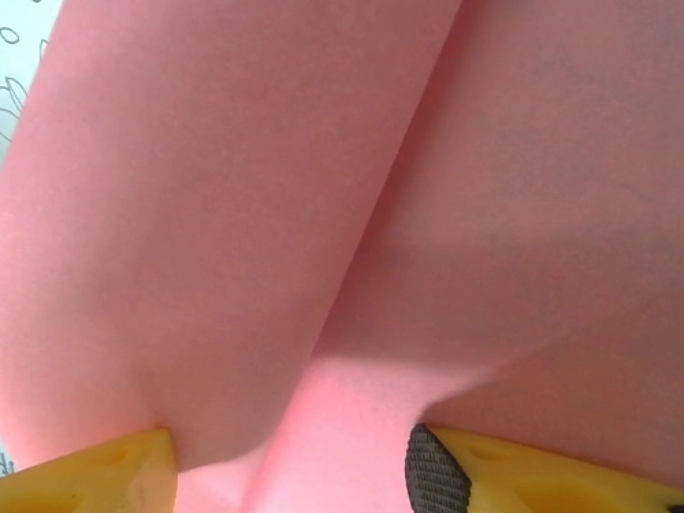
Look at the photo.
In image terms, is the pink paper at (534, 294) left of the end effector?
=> No
